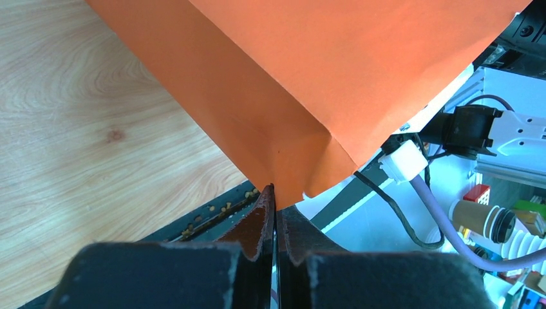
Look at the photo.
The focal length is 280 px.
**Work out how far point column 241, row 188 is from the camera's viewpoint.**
0.38 metres, roughly.

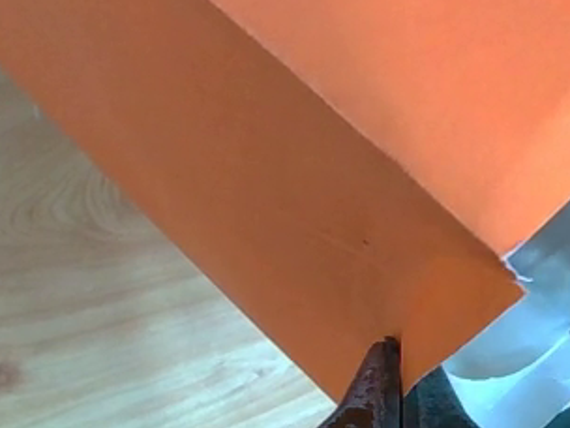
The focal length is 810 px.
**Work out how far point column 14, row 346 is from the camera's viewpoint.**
0.31 metres, roughly.

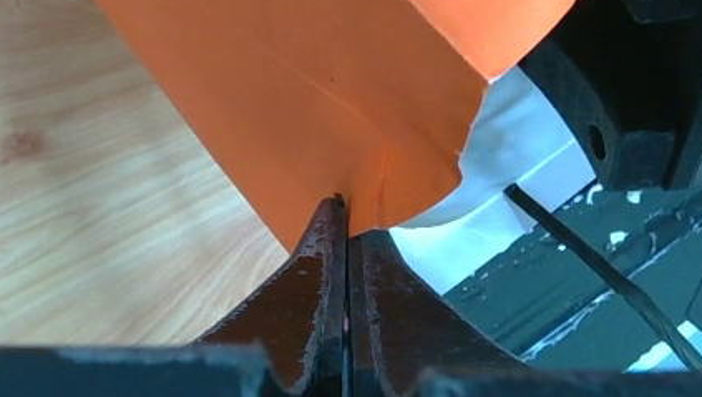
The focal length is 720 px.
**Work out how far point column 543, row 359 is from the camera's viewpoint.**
0.42 metres, roughly.

